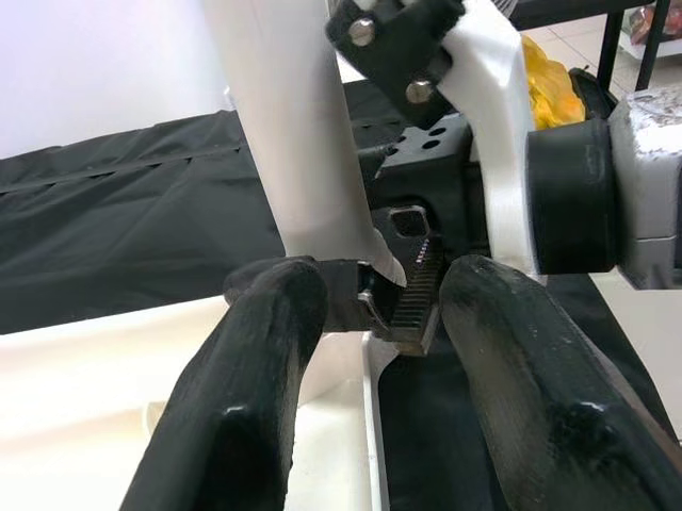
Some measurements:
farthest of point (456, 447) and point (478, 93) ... point (456, 447)
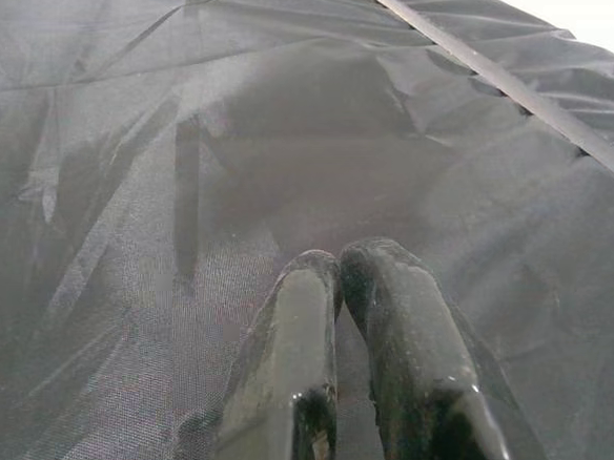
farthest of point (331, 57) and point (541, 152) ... point (331, 57)
